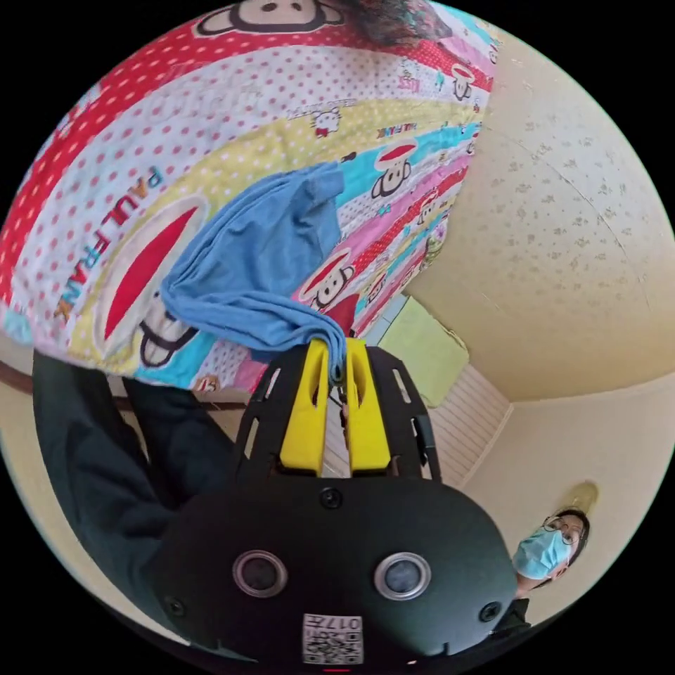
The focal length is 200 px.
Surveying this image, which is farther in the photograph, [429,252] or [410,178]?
[429,252]

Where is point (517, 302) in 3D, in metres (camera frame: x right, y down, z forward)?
(1.409, -0.328, 1.187)

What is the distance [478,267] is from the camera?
1.246 m

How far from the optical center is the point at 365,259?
0.582 m

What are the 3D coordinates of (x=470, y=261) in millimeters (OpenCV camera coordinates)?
(1002, -630, 1259)

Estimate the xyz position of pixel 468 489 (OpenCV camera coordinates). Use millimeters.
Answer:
(1661, 1892, 1825)

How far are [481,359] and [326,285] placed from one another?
2443mm

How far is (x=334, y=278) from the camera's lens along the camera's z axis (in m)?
0.518

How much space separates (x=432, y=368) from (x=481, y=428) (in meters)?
1.353

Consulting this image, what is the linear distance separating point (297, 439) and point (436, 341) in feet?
7.623

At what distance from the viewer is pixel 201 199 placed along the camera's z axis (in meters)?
0.141

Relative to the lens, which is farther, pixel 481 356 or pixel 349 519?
pixel 481 356

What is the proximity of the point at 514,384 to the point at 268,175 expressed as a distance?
118.89 inches

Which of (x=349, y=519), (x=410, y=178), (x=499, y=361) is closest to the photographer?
(x=349, y=519)

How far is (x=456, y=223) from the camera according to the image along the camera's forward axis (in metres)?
1.092

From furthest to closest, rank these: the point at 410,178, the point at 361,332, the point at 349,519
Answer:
the point at 361,332 > the point at 410,178 > the point at 349,519

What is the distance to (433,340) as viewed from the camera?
210.8cm

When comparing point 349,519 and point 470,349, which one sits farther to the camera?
point 470,349

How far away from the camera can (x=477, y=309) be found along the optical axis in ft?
5.197

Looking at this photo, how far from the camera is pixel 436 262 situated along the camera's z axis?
151.0cm

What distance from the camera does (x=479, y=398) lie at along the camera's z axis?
230.8 cm

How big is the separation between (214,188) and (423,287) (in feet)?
6.695

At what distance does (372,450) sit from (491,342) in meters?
2.332
